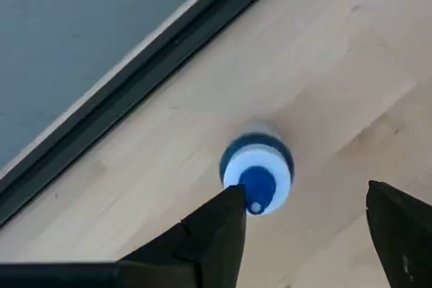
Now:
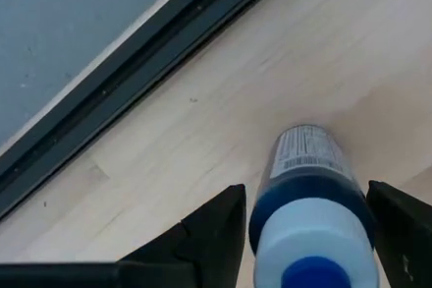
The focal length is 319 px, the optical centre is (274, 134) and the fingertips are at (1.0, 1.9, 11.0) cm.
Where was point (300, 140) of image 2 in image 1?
[253, 131]
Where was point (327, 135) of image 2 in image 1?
[271, 126]
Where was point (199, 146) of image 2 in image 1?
[179, 140]
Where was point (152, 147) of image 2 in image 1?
[143, 144]
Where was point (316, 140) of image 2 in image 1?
[264, 130]
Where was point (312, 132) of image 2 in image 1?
[260, 125]
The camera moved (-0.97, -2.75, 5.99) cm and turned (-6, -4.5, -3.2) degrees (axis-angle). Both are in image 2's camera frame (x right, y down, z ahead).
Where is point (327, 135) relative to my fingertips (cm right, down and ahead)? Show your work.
Match in image 1: (271, 126)
Lens distortion: small
With the camera's turn undone = (271, 126) rotated by (6, 4.5, 3.2) degrees = (298, 93)
Disparity in y = 93 - 135 = -42 px
Pixels from centre = 93 - 134 = -41 px
Depth = (focal length * move down - pixels from centre * move ahead) / disparity = (319 * (-2.75) - (-41) * 5.99) / (-42) = (-877.25 - (-245.59)) / (-42) = -631.66 / (-42) = 15.0 cm
Right of the camera = (x - centre x) * depth / focal length = (327 - 274) * 15.0 / 319 = 2.5 cm
Down from the camera = (y - centre y) * depth / focal length = (135 - 134) * 15.0 / 319 = 0.0 cm
From the fingertips = (right, down, depth) - fingertips = (2.5, 0.0, 15.0) - (1.0, 1.9, 11.0) = (1.5, -1.9, 4.0) cm
Between the fingers? no
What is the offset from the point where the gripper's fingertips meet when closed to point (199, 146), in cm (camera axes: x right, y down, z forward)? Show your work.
Match in image 1: (179, 140)
Lens distortion: small
With the camera's turn undone = (179, 140) rotated by (6, 4.5, 3.2) degrees = (206, 102)
Disparity in y = 102 - 146 = -44 px
Pixels from centre = 102 - 134 = -32 px
Depth = (focal length * move down - pixels from centre * move ahead) / disparity = (319 * (-2.75) - (-32) * 5.99) / (-44) = (-877.25 - (-191.68)) / (-44) = -685.57 / (-44) = 15.6 cm
Right of the camera = (x - centre x) * depth / focal length = (199 - 274) * 15.6 / 319 = -3.7 cm
Down from the camera = (y - centre y) * depth / focal length = (146 - 134) * 15.6 / 319 = 0.6 cm
From the fingertips = (right, down, depth) - fingertips = (-3.7, 0.6, 15.6) - (1.0, 1.9, 11.0) = (-4.7, -1.3, 4.6) cm
Between the fingers? no
